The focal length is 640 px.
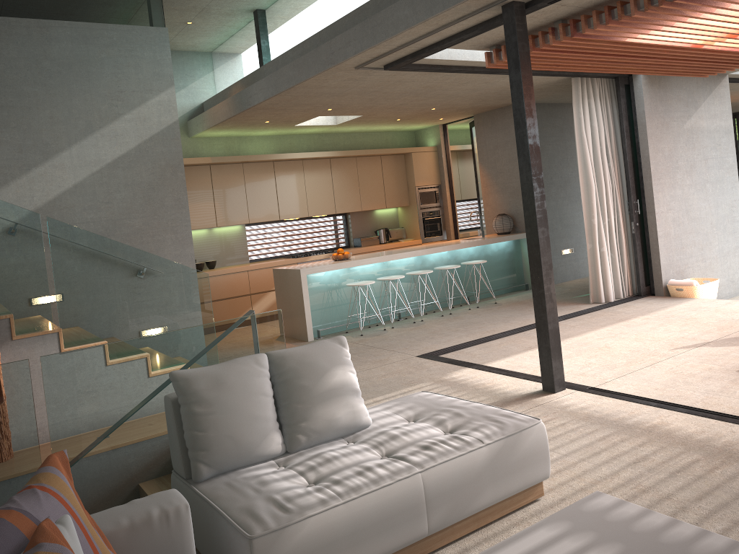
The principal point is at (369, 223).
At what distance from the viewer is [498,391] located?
197 inches

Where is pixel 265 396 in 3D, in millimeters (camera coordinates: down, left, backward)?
(835, 503, -3078)

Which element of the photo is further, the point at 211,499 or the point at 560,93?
the point at 560,93

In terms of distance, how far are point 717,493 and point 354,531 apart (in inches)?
70.4

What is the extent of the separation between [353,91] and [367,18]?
156cm

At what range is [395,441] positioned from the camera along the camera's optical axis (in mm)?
3068

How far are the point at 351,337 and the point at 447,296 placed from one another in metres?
2.03

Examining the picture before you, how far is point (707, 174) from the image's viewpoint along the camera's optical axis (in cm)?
904

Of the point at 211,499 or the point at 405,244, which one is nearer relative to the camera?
the point at 211,499

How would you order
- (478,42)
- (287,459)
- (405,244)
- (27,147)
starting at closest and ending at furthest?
(287,459) < (478,42) < (27,147) < (405,244)

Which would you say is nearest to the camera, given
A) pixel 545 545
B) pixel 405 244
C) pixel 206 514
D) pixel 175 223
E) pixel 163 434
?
pixel 545 545

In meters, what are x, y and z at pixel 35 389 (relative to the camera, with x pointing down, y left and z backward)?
(1.29, 2.59, -4.95)

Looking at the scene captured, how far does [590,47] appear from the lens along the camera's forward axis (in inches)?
226

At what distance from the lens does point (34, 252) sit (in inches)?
199

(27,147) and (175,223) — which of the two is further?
(175,223)

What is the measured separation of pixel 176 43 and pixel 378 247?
456cm

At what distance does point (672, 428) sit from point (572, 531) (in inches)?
73.3

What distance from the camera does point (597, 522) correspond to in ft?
7.92

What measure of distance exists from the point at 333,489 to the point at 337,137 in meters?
9.12

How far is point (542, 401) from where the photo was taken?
183 inches

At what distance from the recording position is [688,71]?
7.62 meters

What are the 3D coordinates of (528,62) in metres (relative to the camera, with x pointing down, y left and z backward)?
(-1.21, -1.20, -4.79)

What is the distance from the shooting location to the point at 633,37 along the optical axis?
5525 mm
